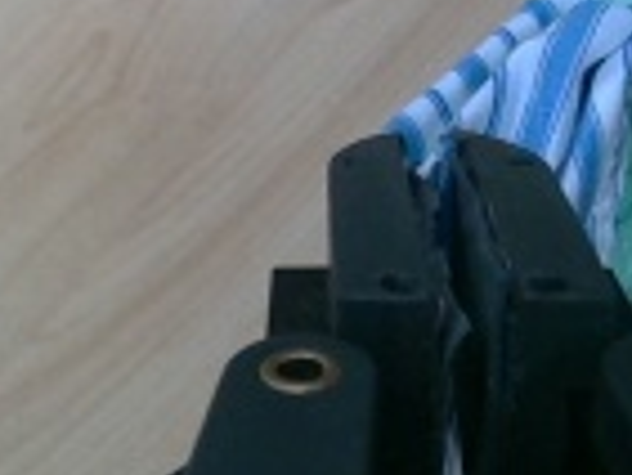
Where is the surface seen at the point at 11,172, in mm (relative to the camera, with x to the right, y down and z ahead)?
(-82, -18, 260)

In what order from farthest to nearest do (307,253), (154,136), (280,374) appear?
(154,136) → (307,253) → (280,374)

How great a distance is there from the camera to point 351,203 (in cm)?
9.4

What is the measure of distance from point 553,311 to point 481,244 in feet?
0.040

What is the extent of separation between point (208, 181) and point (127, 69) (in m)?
0.045

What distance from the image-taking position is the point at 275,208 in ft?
0.788

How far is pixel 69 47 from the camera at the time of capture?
0.273 metres

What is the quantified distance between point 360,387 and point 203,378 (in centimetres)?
16.0

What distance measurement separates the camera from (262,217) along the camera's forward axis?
24.0 cm

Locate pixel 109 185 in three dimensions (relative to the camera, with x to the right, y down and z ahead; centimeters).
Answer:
(-5.3, -1.4, 25.2)

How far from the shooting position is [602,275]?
7.8cm

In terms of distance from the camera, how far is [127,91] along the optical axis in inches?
10.35

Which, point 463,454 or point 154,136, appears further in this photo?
point 154,136

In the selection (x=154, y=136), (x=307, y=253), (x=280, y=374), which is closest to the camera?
(x=280, y=374)

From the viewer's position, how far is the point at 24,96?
27.0 centimetres

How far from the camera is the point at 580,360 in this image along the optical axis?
76 mm

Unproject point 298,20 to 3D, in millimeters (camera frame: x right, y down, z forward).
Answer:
(-5, -60, 262)

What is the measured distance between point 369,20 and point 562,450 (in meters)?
0.194

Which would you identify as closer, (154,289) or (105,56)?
(154,289)

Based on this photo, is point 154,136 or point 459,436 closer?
point 459,436

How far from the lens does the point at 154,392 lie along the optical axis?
22.8 centimetres

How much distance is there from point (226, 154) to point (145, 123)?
2.6 centimetres
